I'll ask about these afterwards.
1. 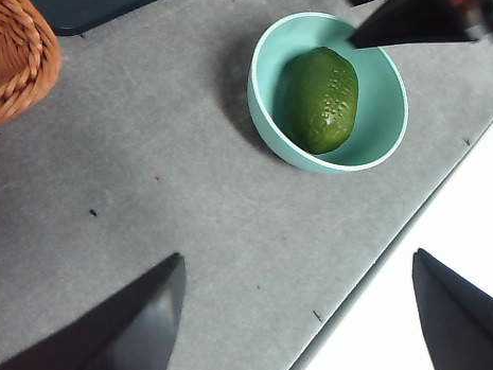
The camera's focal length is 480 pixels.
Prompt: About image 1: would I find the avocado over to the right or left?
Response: right

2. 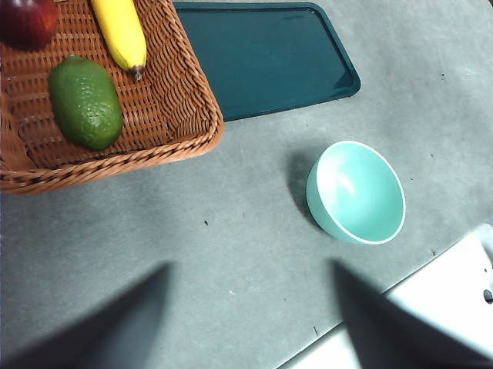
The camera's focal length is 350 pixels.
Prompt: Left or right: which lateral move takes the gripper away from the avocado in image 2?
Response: right

